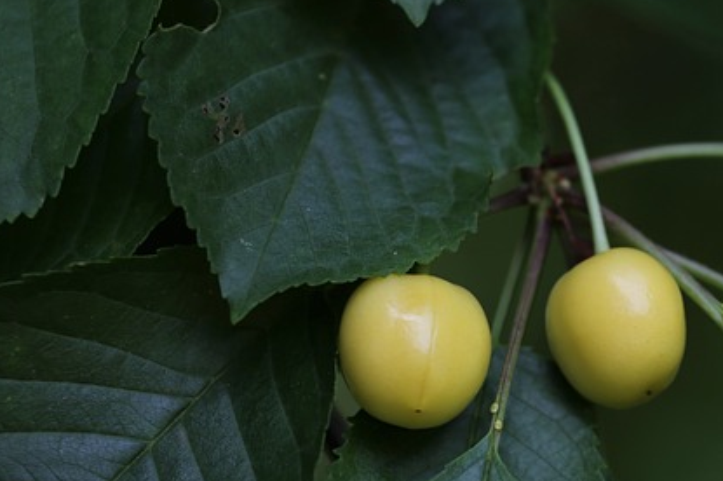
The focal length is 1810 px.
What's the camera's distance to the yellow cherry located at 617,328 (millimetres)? About 216 mm
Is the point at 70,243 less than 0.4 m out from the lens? Yes
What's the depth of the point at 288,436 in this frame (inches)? About 8 in
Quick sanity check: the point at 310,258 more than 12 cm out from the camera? Yes
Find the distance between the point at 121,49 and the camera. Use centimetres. About 21 cm
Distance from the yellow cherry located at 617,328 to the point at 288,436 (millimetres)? About 41 mm
